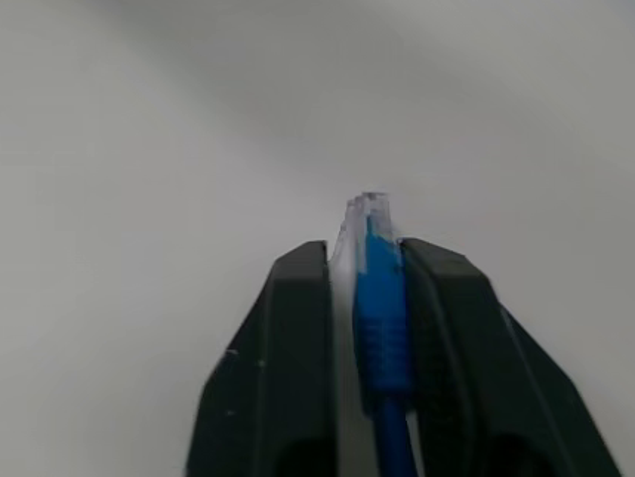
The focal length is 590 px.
| point column 398, row 338 or point column 415, row 34 farther away | Point column 415, row 34 |
| point column 575, row 390 or point column 311, row 225 farther away | Point column 311, row 225 |
| lens-to-point column 434, row 446 distance | 0.074 meters |
| depth reading for point column 320, row 338 | 0.068 meters |
| point column 421, row 344 depth (from camera) | 0.080 meters |
